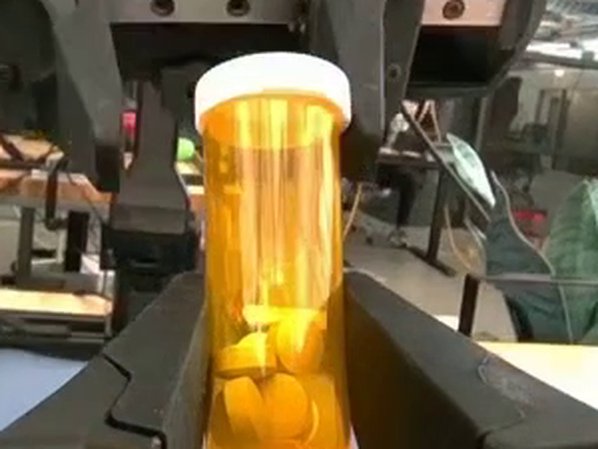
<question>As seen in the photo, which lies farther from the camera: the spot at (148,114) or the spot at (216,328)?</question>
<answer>The spot at (148,114) is further away.</answer>
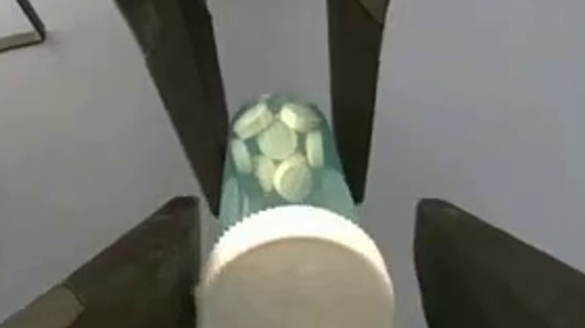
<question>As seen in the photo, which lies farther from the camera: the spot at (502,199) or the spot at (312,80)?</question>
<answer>The spot at (312,80) is further away.</answer>
